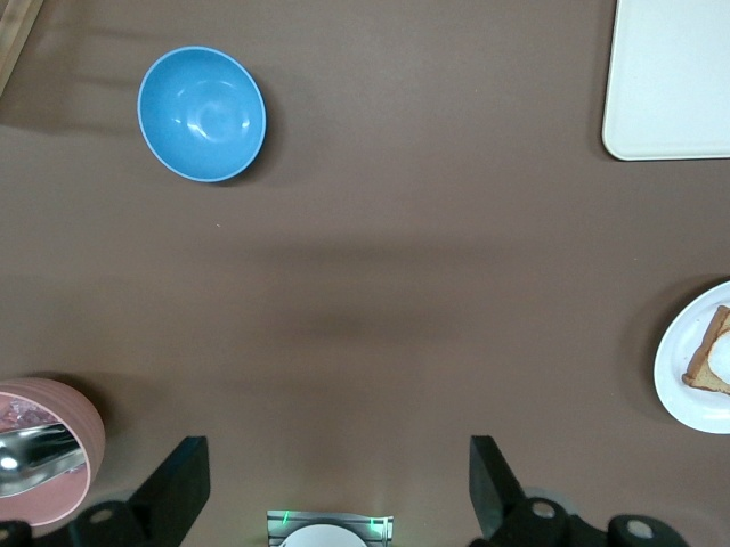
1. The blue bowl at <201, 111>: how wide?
13.2 cm
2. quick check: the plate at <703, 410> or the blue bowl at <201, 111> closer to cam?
the blue bowl
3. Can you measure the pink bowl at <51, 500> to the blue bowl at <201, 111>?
55.0 cm
